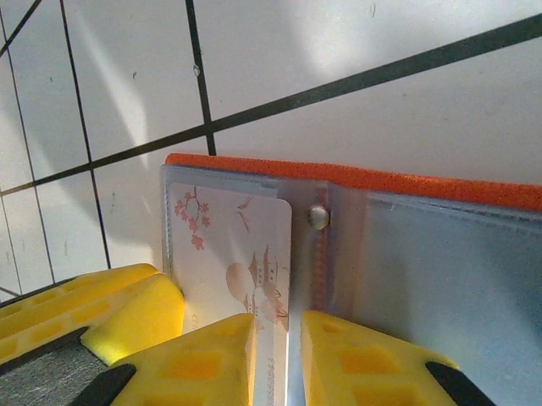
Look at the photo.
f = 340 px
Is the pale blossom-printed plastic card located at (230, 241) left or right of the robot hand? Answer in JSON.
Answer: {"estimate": "left"}
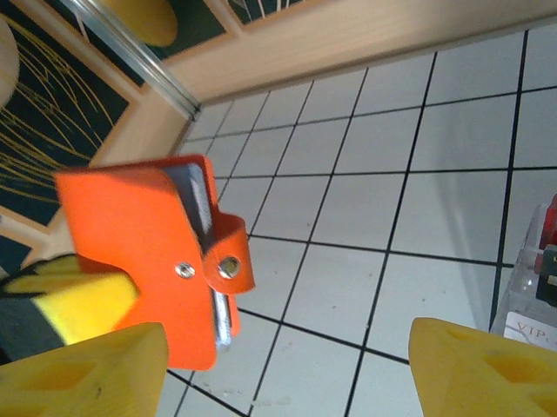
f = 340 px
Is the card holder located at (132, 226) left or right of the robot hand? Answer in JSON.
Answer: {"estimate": "left"}
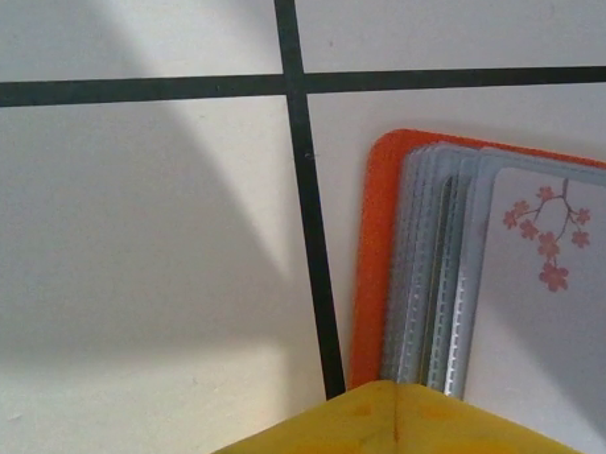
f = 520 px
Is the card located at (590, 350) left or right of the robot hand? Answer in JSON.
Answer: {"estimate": "right"}
